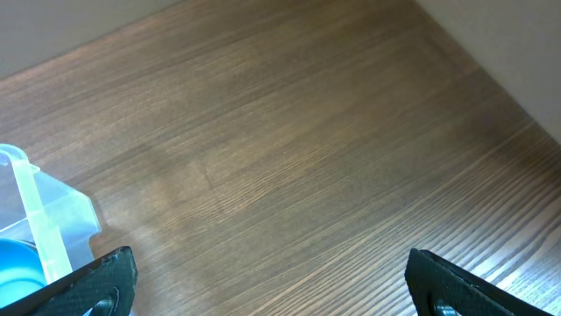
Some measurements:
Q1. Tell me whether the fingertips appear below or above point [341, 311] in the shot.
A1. above

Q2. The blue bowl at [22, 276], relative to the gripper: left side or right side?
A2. left

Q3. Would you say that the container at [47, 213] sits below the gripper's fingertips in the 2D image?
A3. no

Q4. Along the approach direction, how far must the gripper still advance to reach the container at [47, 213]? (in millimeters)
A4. roughly 150 mm

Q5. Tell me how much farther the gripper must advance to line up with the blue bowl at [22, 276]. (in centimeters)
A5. roughly 16.2 cm

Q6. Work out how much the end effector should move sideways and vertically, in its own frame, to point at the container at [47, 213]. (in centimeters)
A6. left: 22.2 cm, then down: 9.1 cm

